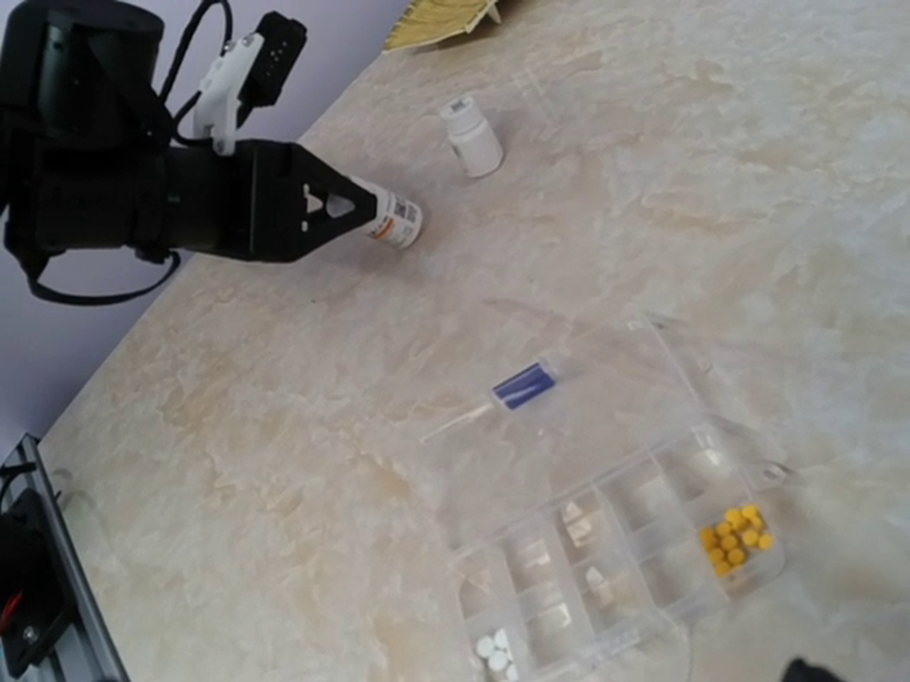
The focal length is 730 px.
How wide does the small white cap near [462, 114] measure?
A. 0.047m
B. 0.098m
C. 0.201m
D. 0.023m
D. 0.023m
